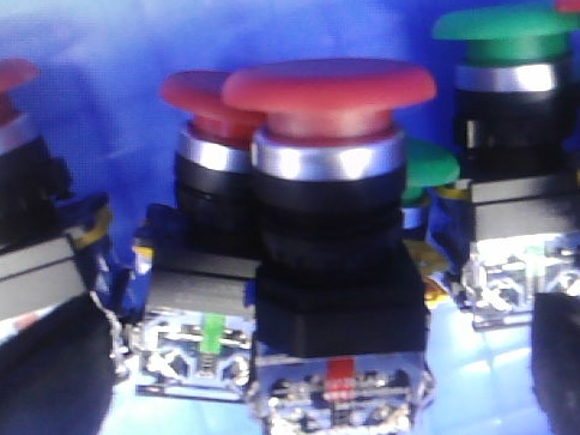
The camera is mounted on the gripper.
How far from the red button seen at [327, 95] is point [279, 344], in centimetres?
Best guess: 4.8cm.
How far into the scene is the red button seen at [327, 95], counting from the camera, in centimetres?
The depth is 9.8cm.
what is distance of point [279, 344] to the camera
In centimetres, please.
Around 11.5cm.
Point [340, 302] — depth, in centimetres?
Somewhere near 11.0cm.
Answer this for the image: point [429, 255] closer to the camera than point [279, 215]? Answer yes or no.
no
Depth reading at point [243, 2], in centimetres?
15.2cm, roughly.
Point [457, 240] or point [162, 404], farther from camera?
Point [162, 404] is more distant.
